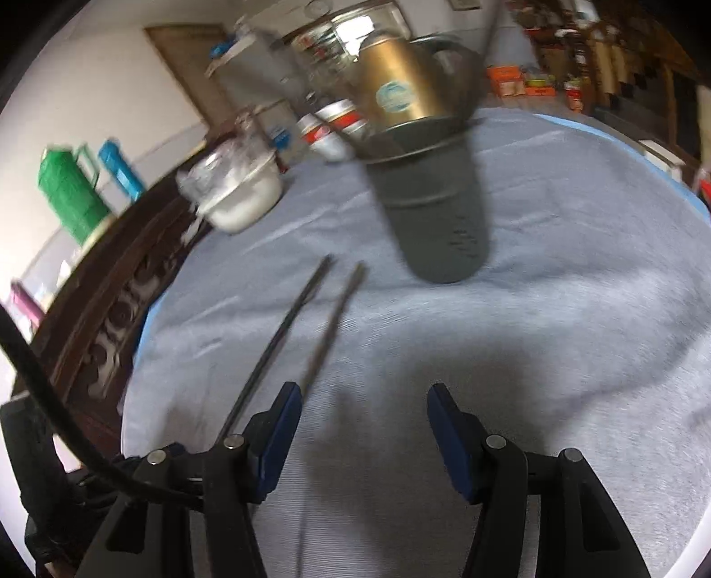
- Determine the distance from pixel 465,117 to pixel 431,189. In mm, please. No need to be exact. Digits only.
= 45
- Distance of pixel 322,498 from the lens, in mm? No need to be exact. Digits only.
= 118
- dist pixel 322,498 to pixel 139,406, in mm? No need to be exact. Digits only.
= 302
